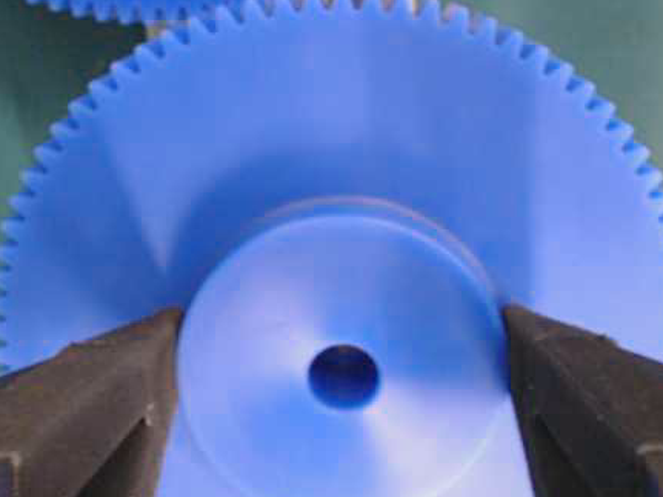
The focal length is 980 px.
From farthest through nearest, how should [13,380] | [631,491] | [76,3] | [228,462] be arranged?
[76,3] → [228,462] → [13,380] → [631,491]

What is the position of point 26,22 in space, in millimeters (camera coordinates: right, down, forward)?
(-72, -53, 235)

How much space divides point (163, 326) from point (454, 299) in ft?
0.154

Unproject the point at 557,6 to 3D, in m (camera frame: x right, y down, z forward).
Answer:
(0.052, -0.056, 0.225)

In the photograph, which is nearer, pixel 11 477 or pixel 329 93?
pixel 11 477

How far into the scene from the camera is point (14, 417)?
11.0cm

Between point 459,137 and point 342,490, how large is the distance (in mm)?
56

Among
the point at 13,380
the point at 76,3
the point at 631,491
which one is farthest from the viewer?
the point at 76,3

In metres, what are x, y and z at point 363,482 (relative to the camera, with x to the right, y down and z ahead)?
(0.005, 0.036, 0.148)

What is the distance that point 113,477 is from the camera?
0.134m

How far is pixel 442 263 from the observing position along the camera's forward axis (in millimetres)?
135

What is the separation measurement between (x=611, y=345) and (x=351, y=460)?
42 millimetres

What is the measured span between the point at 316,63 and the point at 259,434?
0.055 meters

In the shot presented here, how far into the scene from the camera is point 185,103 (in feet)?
0.463

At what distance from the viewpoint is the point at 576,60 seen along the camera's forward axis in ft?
0.746

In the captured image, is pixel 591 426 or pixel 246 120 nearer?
pixel 591 426

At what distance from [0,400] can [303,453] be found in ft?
0.159

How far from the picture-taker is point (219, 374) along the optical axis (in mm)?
142

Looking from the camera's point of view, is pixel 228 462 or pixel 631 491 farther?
pixel 228 462

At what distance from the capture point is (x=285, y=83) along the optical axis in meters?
0.141

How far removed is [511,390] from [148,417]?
5.6 cm

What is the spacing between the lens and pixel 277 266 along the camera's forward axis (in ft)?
0.445

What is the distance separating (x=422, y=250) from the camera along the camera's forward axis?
0.133 m
